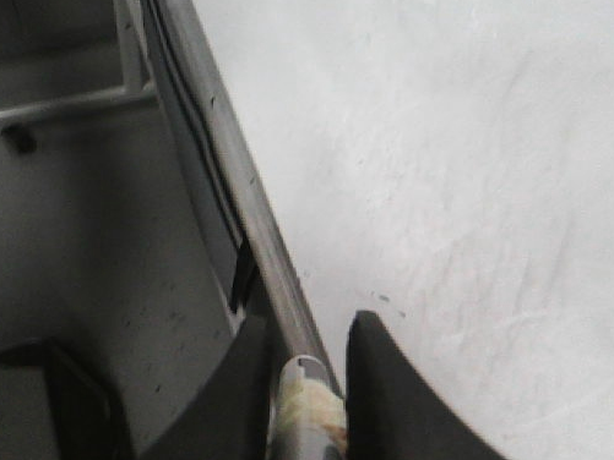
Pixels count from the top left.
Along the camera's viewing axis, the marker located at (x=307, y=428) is 0.091 metres out.
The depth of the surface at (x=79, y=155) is 1.287 metres.
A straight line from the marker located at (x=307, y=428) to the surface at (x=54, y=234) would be 1.250 metres long.
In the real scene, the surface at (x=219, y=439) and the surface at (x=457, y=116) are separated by 0.236 metres, point to point.
